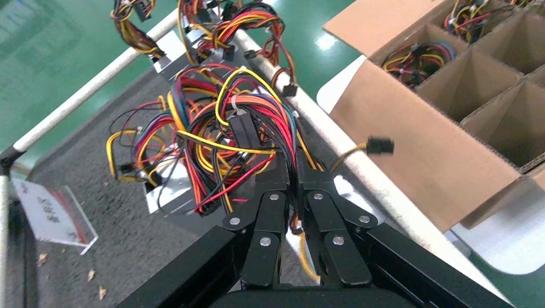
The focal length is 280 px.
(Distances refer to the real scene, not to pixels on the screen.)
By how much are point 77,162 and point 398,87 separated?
0.70 metres

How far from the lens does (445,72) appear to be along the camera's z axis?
1.256ft

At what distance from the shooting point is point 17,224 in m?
0.61

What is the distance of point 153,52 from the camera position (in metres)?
0.46

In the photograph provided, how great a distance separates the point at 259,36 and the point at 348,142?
326mm

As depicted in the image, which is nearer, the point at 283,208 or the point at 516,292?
the point at 283,208

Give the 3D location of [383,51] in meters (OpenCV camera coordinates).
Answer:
(0.171, -0.164, 0.431)

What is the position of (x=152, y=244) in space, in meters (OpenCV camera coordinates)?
(-0.222, 0.160, 0.512)

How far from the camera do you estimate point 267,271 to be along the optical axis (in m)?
0.08

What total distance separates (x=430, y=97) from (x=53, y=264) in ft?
2.52

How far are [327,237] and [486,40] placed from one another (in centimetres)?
44.1

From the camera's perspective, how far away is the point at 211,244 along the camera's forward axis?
9.6 cm

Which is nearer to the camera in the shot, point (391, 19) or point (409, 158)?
point (409, 158)

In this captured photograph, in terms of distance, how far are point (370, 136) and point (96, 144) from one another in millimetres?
614

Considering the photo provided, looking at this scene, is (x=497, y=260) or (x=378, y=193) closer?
(x=378, y=193)

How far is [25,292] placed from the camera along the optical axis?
21.29 inches

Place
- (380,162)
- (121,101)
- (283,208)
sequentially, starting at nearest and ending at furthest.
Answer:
(283,208), (380,162), (121,101)

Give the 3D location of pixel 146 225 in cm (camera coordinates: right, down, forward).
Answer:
(-24.1, 13.1, 53.2)

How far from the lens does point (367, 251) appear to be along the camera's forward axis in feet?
0.34

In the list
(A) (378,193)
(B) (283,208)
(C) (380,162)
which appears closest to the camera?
(B) (283,208)

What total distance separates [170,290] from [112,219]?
1.905ft

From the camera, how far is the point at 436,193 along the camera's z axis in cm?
34.9

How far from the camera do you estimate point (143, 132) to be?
0.992 ft
